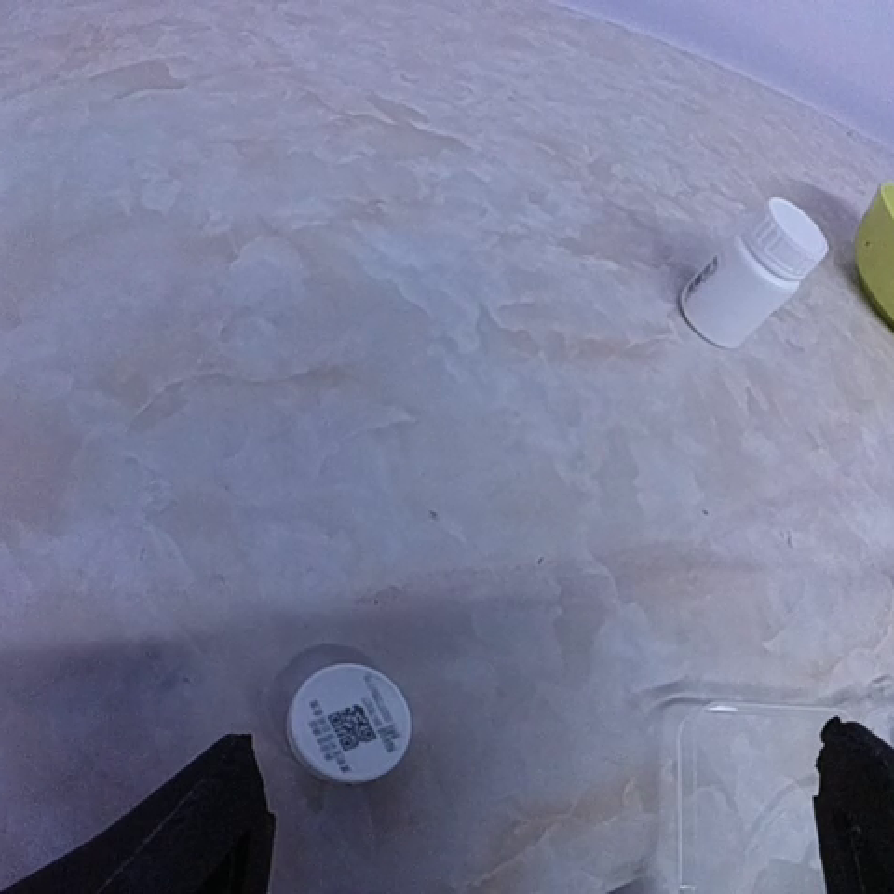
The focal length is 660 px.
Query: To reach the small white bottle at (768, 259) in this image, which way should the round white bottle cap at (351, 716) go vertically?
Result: up
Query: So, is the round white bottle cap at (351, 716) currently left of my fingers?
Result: yes
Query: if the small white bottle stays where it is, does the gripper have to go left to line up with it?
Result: no
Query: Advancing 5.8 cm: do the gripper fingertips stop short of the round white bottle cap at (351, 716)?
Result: no
